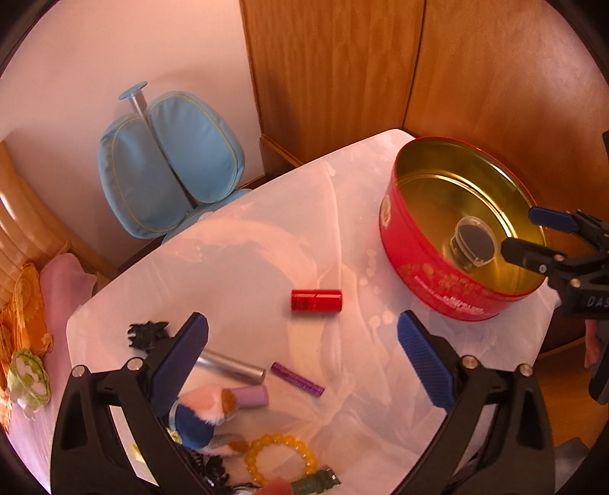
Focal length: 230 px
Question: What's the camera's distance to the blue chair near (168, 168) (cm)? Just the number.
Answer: 57.4

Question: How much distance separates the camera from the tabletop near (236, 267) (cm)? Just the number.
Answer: 28.5

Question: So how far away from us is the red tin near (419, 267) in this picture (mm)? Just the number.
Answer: 222

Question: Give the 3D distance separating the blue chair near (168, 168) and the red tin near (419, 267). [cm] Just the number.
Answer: 67.6

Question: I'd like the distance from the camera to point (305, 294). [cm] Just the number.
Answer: 23.9

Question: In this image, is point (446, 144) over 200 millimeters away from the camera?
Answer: Yes.

